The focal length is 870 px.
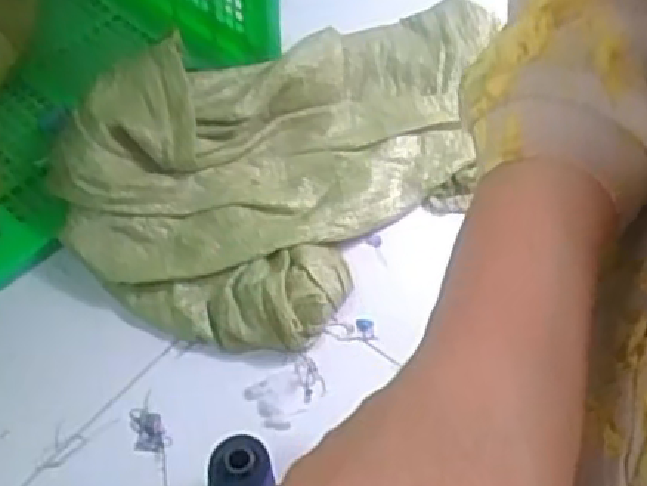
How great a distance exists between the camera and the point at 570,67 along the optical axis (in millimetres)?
286

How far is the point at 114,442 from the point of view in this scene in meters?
0.839

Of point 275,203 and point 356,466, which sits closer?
point 356,466

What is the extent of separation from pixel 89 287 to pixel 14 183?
0.174m

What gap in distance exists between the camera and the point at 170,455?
82.9 centimetres

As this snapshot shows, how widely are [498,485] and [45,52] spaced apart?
1017 mm

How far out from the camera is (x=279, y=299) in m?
0.873

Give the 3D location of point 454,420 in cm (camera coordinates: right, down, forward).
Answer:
(3.4, 4.7, 22.7)

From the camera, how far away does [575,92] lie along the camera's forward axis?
28.0 cm

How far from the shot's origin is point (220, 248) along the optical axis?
924 mm

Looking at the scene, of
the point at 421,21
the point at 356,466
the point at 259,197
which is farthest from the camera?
the point at 421,21

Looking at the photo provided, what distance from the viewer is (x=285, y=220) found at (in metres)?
0.949

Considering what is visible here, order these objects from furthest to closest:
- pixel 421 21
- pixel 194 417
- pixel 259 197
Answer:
pixel 421 21, pixel 259 197, pixel 194 417

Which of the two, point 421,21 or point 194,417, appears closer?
point 194,417

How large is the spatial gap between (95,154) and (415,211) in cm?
36.2

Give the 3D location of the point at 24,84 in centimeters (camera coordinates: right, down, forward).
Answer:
(-36.8, -19.4, 107.4)

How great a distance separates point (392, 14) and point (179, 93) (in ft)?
1.533

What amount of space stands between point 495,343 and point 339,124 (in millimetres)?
838

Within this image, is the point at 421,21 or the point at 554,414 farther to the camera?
the point at 421,21

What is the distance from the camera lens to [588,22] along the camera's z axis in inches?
11.37

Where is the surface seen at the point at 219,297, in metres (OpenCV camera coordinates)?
(-0.108, 0.057, 0.903)

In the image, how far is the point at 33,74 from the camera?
1085 mm

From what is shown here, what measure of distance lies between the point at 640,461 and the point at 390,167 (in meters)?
0.739
